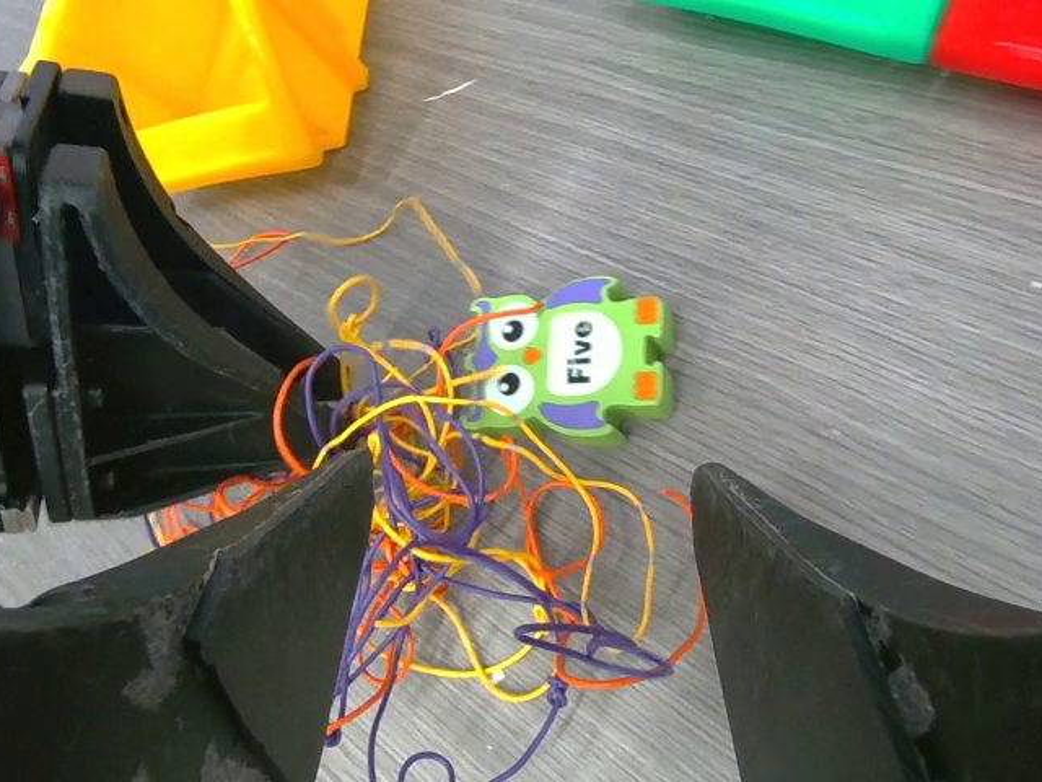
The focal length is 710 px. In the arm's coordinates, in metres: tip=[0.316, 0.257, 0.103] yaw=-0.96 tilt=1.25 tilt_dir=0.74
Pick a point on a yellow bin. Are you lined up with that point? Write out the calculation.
Yellow bin: at (201, 52)
Going straight down, the gripper lands at: (636, 531)
Offset right in the image ≈ -0.217 m
Offset up in the image ≈ 0.258 m
Image right, in the arm's axes = (cos(yaw), sin(yaw)) = (cos(-0.96), sin(-0.96)) = (0.574, -0.819)
Image up, in the arm's axes = (-sin(yaw), cos(yaw)) = (0.819, 0.574)
Move = offset right × image right + offset up × image up = -0.217 × (0.574, -0.819) + 0.258 × (0.819, 0.574) = (0.087, 0.326) m
New position = tip + move = (0.316, 0.257) + (0.087, 0.326) = (0.403, 0.583) m
Length of the move = √(0.087² + 0.326²) = 0.337 m
Lined up (within 0.02 m)? 0.337 ≥ 0.02, so no
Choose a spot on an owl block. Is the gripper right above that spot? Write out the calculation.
Owl block: at (575, 354)
Going straight down, the gripper lands at: (636, 531)
Offset right in the image ≈ -0.013 m
Offset up in the image ≈ 0.055 m
Image right, in the arm's axes = (cos(yaw), sin(yaw)) = (cos(-0.96), sin(-0.96)) = (0.574, -0.819)
Image up, in the arm's axes = (-sin(yaw), cos(yaw)) = (0.819, 0.574)
Move = offset right × image right + offset up × image up = -0.013 × (0.574, -0.819) + 0.055 × (0.819, 0.574) = (0.038, 0.042) m
New position = tip + move = (0.316, 0.257) + (0.038, 0.042) = (0.354, 0.299) m
Length of the move = √(0.038² + 0.042²) = 0.057 m
Lined up (within 0.02 m)? 0.057 ≥ 0.02, so no
